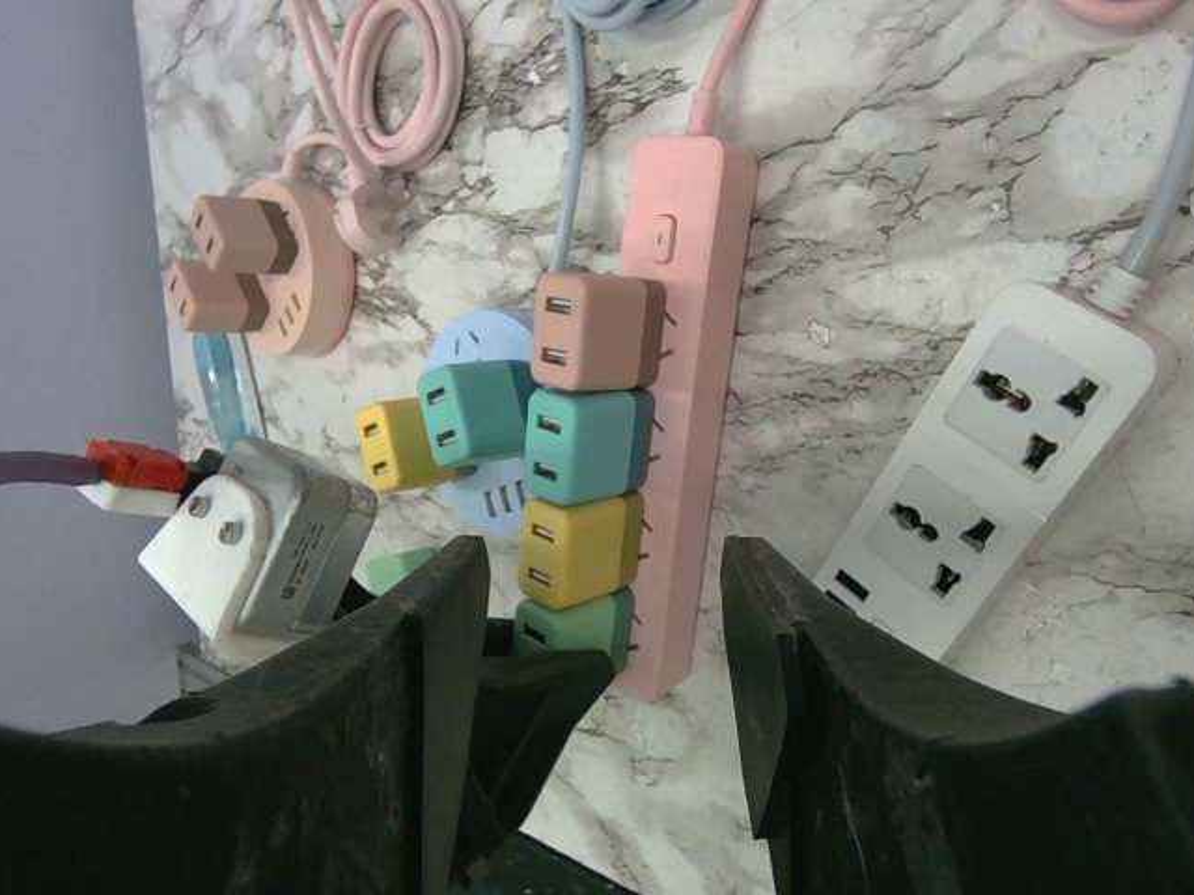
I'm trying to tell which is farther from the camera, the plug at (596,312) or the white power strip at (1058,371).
The plug.

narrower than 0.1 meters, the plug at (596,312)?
Yes.

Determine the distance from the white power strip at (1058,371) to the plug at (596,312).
0.147 meters.

